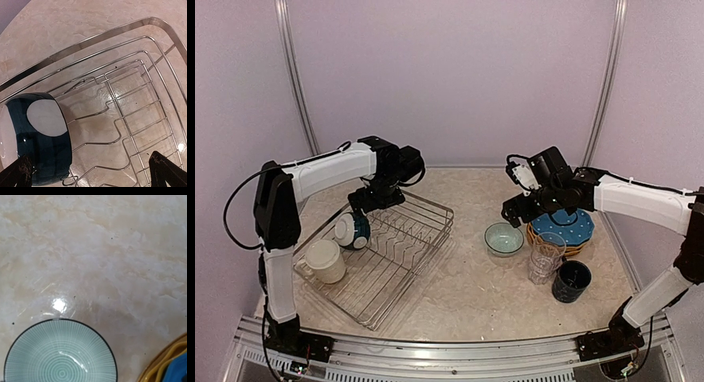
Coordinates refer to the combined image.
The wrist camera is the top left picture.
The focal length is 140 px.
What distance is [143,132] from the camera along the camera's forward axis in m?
0.214

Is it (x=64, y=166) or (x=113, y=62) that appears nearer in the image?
(x=64, y=166)

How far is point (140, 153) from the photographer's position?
8.23 inches

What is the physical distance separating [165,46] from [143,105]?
0.124 metres

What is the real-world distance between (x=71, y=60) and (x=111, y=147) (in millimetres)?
168

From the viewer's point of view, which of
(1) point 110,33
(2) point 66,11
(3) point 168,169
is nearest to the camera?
(3) point 168,169

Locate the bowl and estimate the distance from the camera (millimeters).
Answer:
(37,136), 104 millimeters

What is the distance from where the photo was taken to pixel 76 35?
25.0 centimetres

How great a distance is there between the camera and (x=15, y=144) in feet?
0.318

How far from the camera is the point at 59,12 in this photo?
264mm

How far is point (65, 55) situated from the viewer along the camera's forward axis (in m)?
0.131

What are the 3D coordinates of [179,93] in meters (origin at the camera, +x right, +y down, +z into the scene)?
(0.155, 0.000, 0.215)

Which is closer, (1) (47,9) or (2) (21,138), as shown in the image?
(2) (21,138)

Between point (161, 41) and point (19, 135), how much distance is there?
0.885ft

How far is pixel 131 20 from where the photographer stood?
244 millimetres

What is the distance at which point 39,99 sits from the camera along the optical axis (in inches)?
5.04

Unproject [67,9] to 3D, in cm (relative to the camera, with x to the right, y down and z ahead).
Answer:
(-5.6, -18.8, 26.3)

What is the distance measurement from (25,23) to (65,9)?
0.100 meters
